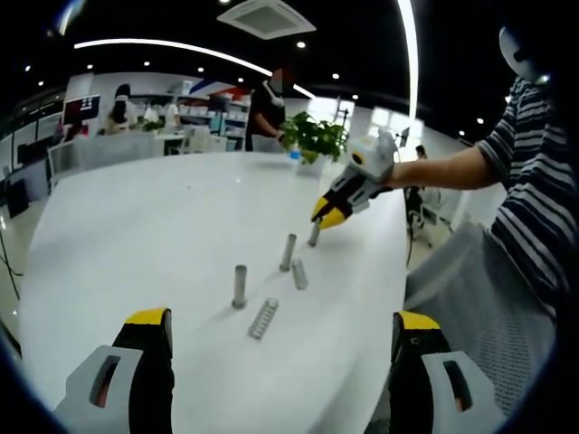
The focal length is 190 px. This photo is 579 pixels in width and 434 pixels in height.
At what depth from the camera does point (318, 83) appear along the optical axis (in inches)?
156.85

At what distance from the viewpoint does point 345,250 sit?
36.5cm

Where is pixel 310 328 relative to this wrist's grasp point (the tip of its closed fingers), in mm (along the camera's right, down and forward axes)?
(23, 61, 78)

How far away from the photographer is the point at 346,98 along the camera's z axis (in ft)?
13.610

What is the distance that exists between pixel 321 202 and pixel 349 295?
0.561ft

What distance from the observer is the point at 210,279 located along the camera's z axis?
0.754 ft

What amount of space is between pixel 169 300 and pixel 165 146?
9.470 feet

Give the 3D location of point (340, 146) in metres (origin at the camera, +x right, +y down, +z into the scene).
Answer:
(0.267, -0.387, 0.893)

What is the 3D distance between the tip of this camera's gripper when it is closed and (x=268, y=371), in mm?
85

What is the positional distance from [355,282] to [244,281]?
180mm

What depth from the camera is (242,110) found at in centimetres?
441.6

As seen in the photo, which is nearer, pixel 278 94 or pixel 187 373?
pixel 187 373

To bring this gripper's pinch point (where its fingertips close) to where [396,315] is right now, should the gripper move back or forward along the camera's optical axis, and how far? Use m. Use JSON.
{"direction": "back", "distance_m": 0.020}

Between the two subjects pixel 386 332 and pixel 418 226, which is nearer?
pixel 386 332

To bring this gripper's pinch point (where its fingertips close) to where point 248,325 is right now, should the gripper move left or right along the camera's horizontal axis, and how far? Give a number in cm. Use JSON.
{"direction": "left", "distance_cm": 4.6}

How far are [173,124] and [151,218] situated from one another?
137.25 inches

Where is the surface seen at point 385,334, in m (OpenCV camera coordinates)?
(0.125, 0.142, 0.193)

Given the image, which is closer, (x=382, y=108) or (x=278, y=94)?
(x=278, y=94)

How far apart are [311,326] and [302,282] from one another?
0.232 ft

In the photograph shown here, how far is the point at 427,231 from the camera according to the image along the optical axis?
116.38 inches

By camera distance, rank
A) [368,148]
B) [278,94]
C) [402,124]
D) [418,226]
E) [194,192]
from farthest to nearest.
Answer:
1. [402,124]
2. [418,226]
3. [278,94]
4. [194,192]
5. [368,148]

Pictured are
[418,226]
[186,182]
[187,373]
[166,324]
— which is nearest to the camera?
[166,324]

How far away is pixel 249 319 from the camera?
0.624 feet

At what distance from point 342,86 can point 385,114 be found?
4.207 ft

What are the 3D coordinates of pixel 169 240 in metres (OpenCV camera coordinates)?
(-0.199, 0.028, 0.280)

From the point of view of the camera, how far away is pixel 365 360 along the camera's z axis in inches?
6.23

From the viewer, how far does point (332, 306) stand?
23.0 centimetres
